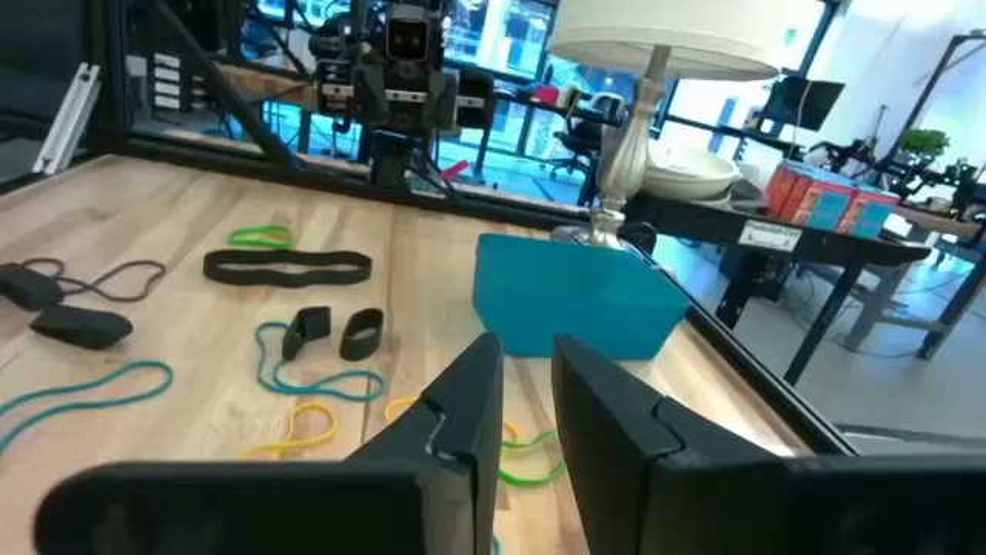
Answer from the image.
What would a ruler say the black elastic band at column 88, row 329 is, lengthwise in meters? 0.056 m
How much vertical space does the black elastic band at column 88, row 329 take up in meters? 0.019 m
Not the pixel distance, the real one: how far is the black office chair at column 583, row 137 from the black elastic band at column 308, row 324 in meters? 4.760 m
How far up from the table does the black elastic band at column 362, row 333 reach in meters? 0.016 m
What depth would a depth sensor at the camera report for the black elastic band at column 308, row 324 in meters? 0.381 m
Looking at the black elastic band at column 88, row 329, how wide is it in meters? 0.024 m
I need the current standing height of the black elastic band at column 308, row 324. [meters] 0.019 m
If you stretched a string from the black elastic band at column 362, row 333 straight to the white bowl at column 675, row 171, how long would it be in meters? 1.129 m
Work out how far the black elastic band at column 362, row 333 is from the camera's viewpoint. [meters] 0.407 m
